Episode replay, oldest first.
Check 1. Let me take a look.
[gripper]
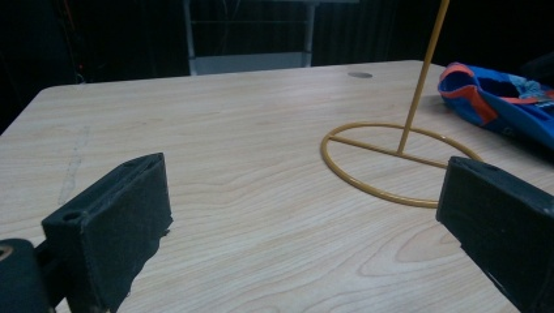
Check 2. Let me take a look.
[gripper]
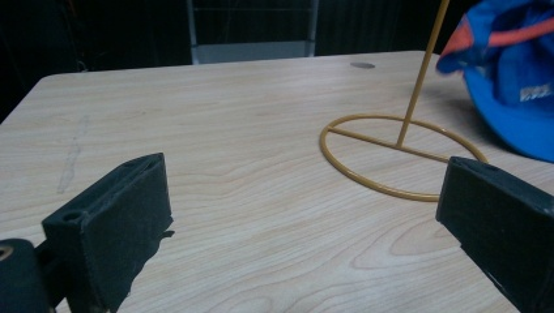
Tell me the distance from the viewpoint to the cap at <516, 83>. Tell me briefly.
Depth: 345 mm.
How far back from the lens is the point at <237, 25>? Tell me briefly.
It's about 1867 mm away.
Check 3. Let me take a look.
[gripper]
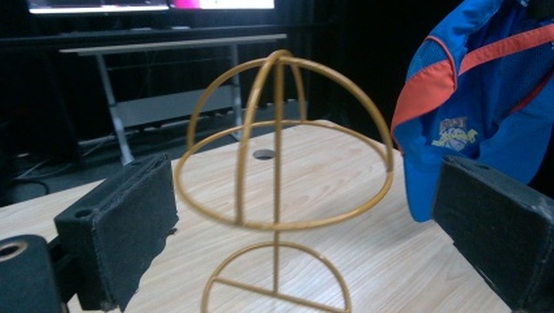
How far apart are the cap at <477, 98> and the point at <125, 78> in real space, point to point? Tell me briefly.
About 1901 mm.
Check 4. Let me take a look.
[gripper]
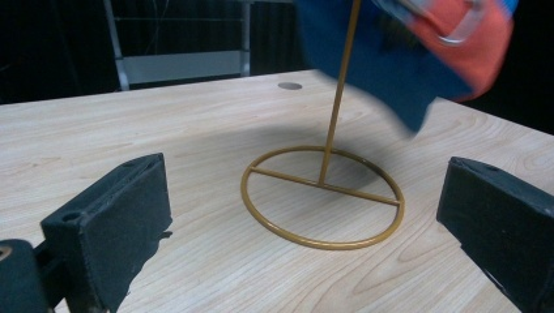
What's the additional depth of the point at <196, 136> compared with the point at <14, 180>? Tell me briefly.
The point at <196, 136> is 99 mm farther back.
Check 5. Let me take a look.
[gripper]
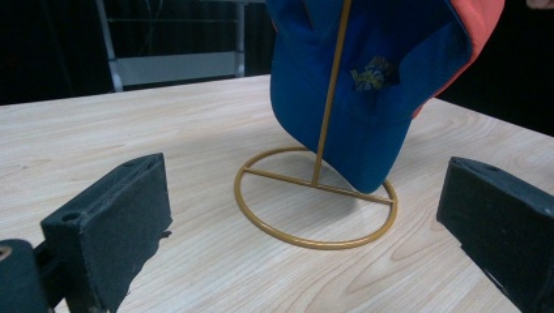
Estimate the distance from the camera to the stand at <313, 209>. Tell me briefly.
260 mm from the camera.
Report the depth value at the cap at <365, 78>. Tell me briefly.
252 mm from the camera.
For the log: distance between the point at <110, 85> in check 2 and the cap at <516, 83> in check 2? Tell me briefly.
That's roughly 553 mm.
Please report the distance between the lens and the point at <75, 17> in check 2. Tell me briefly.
The depth is 1592 mm.
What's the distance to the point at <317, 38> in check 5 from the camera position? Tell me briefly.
251 mm, roughly.
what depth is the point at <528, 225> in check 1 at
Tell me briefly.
About 65 mm.
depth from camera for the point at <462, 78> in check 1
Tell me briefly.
Looks like 387 mm.
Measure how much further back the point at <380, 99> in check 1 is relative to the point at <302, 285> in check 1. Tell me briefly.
By about 286 mm.
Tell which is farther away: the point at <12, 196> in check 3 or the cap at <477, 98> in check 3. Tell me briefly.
The point at <12, 196> in check 3.
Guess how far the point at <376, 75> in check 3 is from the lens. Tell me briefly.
Roughly 1541 mm from the viewpoint.
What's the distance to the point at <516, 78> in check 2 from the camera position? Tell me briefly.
I'd say 345 mm.
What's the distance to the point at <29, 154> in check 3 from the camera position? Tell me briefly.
1665 mm.
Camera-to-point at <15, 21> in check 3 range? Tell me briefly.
Roughly 1199 mm from the viewpoint.
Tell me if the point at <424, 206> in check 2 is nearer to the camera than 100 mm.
no
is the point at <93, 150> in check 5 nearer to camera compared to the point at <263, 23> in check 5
yes
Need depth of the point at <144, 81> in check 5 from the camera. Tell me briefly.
The depth is 1673 mm.
